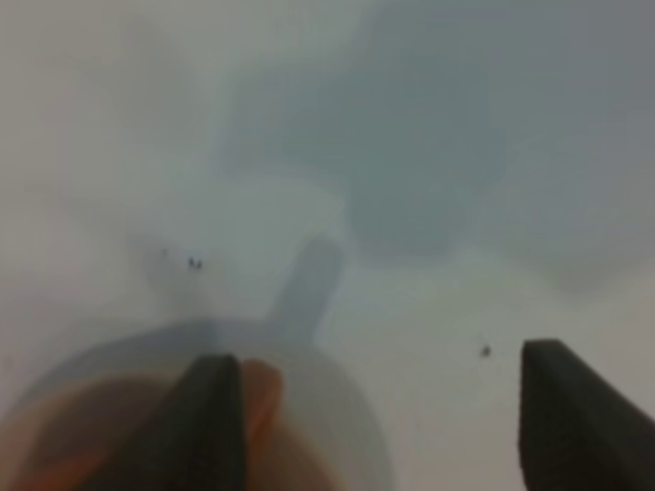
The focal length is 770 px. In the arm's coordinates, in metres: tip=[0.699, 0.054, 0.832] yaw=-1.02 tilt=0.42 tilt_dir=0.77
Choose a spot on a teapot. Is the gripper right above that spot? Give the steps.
Teapot: pixel (67, 441)
Spot straight below the gripper: (375, 311)
Offset right in the picture ≈ -0.077 m
Offset up in the picture ≈ -0.034 m
Picture right, in the arm's axes = (cos(yaw), sin(yaw)) = (cos(-1.02), sin(-1.02)) = (0.523, -0.852)
Picture up, in the arm's axes = (-sin(yaw), cos(yaw)) = (0.852, 0.523)
Move = offset right * picture right + offset up * picture up = -0.077 * (0.523, -0.852) + (-0.034) * (0.852, 0.523) = (-0.069, 0.048) m
Target = tip + move = (0.699, 0.054) + (-0.069, 0.048) = (0.630, 0.102) m
Length of the move = sqrt((-0.069)^2 + 0.048^2) = 0.084 m
Lined up (within 0.02 m)? 0.084 >= 0.02, so no
